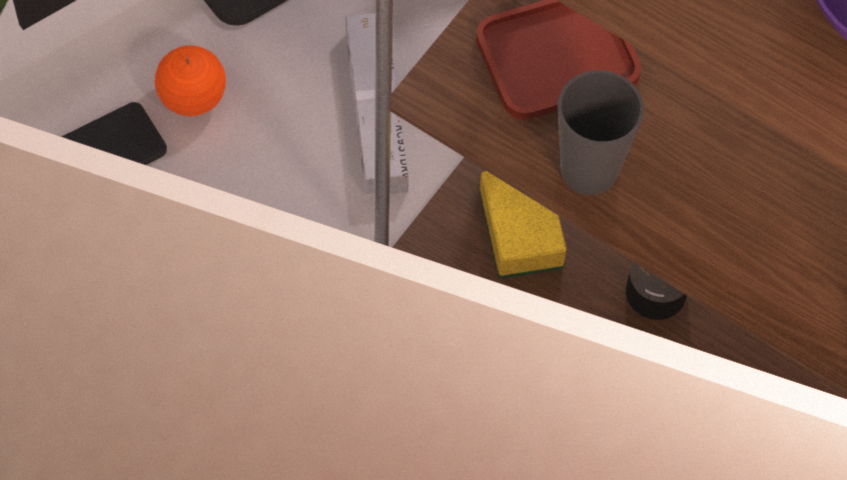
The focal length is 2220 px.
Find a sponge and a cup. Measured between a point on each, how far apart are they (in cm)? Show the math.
Sponge: at (520, 230), depth: about 216.4 cm
Cup: at (596, 118), depth: about 186.8 cm
Offset across the image: about 10.6 cm
Depth offset = 216.4 - 186.8 = 29.6 cm
Distance = sqrt(offset across the image^2 + depth offset^2) = sqrt(10.6^2 + 29.6^2) = 31.4 cm
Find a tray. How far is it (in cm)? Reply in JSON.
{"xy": [547, 54], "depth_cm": 194.3}
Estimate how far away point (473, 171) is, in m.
2.239
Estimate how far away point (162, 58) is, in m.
2.244
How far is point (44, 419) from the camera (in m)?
2.176
